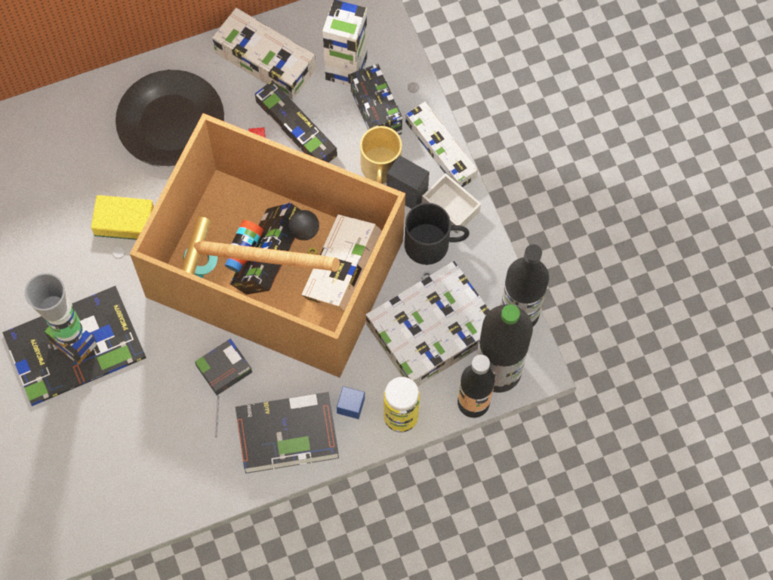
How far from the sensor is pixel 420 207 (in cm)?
313.5

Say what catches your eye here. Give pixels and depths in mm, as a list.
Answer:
- book [287, 432]: 3038 mm
- sponge [120, 217]: 3181 mm

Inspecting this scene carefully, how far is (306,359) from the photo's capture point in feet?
10.150

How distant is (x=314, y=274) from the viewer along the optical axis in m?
3.103

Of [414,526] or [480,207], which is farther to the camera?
[414,526]

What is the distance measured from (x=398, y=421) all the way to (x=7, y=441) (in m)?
0.716

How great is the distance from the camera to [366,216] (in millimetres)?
3152

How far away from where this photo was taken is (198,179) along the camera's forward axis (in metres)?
3.161

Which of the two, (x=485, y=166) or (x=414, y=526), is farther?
(x=485, y=166)

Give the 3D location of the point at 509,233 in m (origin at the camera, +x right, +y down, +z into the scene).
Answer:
(0.300, -0.138, 4.111)

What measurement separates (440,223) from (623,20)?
1365mm

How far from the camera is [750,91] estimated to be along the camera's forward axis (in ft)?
13.954

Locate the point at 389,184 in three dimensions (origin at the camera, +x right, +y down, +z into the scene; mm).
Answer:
(5, -200, 3190)

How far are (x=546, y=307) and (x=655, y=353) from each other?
0.923 ft

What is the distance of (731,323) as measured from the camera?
403.2 cm

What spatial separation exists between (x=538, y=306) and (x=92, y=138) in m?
0.940

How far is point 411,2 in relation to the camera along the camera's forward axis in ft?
14.232
